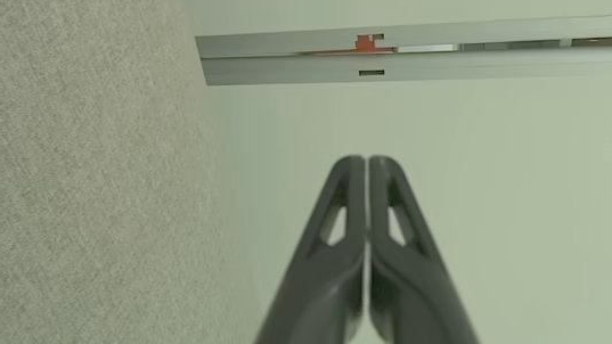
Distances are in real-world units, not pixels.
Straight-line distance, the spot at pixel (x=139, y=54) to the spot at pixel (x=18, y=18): 9.9 cm.
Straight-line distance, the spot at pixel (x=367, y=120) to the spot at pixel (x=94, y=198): 55.9 cm.
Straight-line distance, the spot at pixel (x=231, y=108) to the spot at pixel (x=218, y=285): 40.8 cm.
